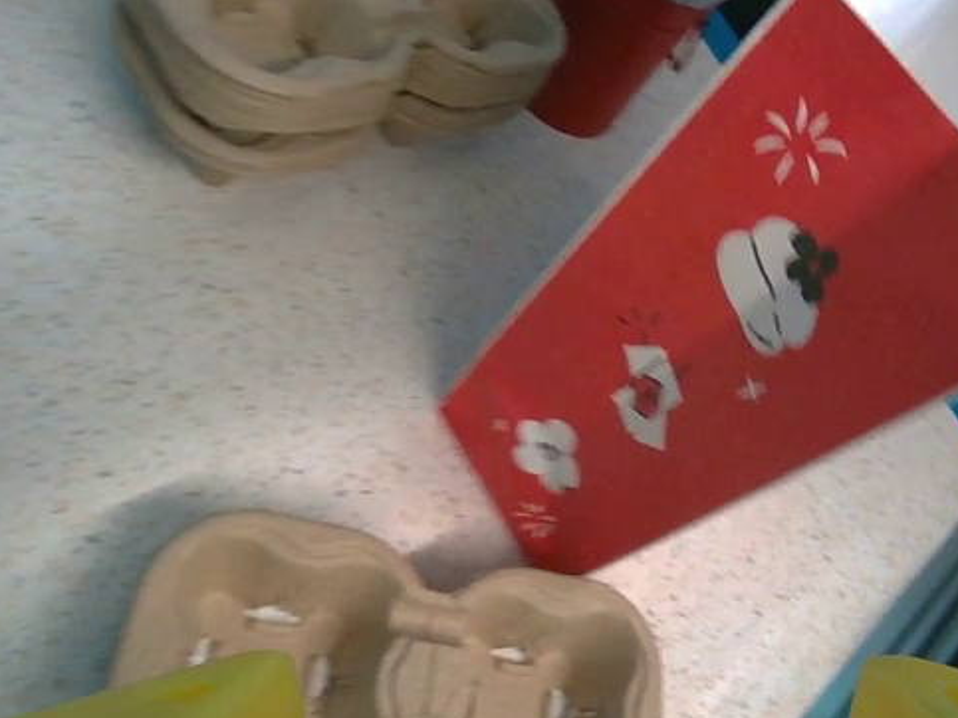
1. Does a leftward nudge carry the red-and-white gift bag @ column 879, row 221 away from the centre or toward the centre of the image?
toward the centre
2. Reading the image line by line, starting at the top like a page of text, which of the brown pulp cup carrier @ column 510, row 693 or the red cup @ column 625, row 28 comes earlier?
the red cup
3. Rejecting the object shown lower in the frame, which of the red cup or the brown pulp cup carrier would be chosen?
the red cup
